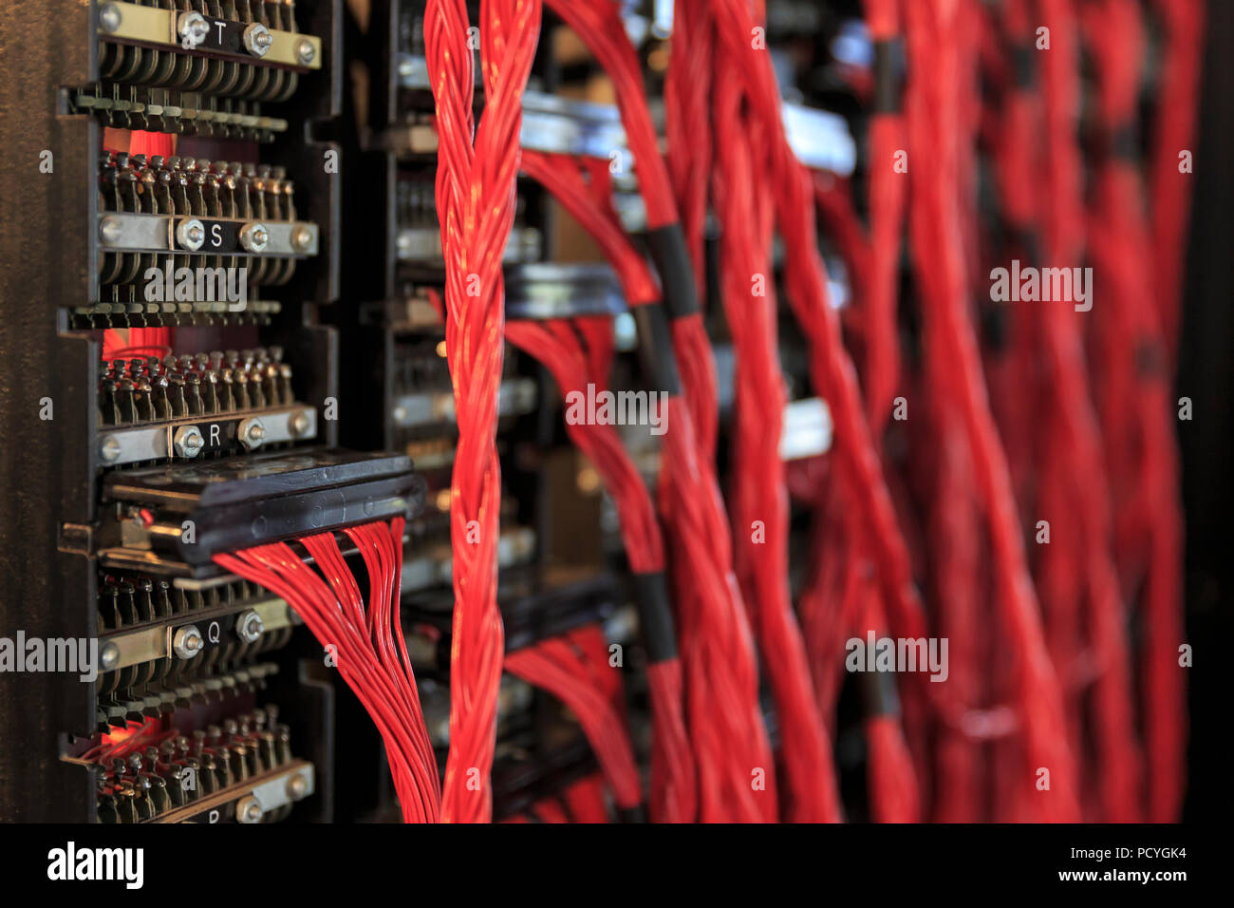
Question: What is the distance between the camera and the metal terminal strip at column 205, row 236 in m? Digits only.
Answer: 0.47

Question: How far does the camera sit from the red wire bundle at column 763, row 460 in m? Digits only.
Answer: 0.57

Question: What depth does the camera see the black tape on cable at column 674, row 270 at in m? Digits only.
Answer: 0.54

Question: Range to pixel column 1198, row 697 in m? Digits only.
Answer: 0.81

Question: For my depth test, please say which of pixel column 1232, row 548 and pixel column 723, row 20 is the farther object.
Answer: pixel column 1232, row 548

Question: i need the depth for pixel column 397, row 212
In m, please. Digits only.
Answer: 0.52

